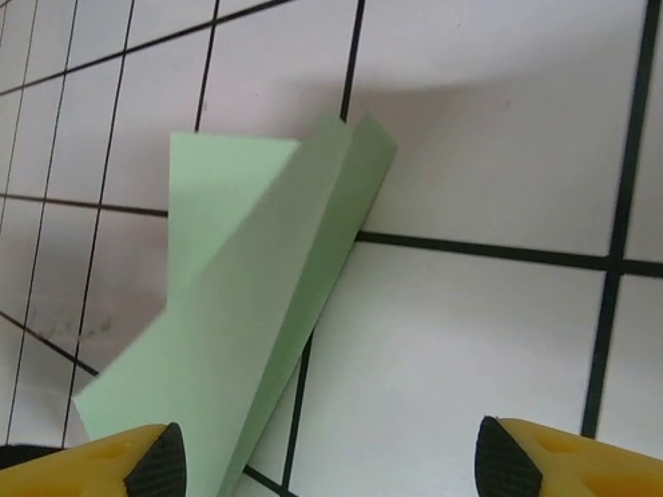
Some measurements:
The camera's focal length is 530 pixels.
(1) Can you tell if the spot at pixel 15,462 is closer to the camera than the spot at pixel 24,189? Answer in JSON.
Solution: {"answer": true}
(2) Can you tell if the spot at pixel 400,277 is closer to the camera than the spot at pixel 75,98? Answer in JSON.
Solution: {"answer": true}
(3) Can you tell if the spot at pixel 316,32 is closer to the camera than the spot at pixel 491,78? Answer in JSON.
Solution: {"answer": false}
(4) From where this photo was taken, how far away is the spot at pixel 524,31? In inches, please. Answer in JSON.
Solution: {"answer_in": 6.1}
(5) Not the pixel distance, the real one: how far is the spot at pixel 15,462 from the spot at pixel 491,78? In inches, please. Answer in JSON.
Solution: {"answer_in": 7.9}
(6) Distance from the spot at pixel 316,32 to the spot at pixel 524,31? In inches, please. Answer in JSON.
Solution: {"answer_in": 3.6}
